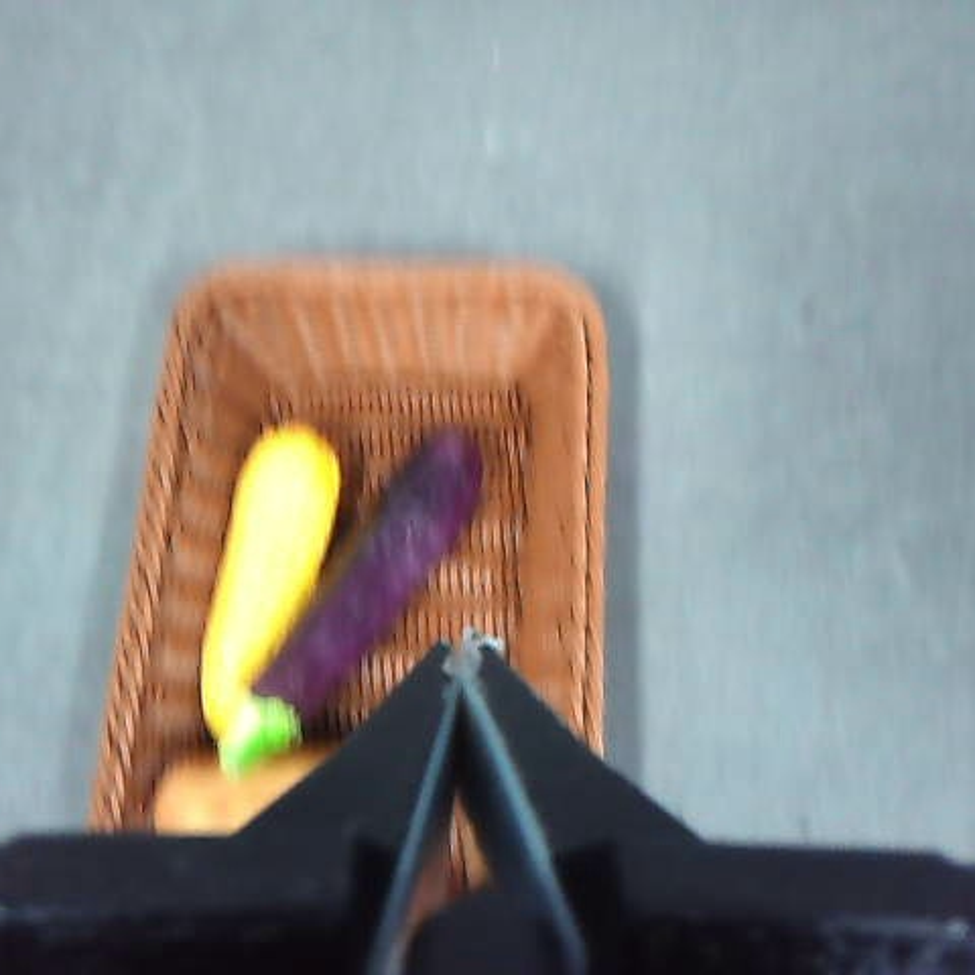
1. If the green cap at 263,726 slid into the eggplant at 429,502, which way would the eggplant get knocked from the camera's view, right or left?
right
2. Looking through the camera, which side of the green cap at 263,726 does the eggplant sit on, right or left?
right
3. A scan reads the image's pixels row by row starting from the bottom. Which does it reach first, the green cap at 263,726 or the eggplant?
the green cap
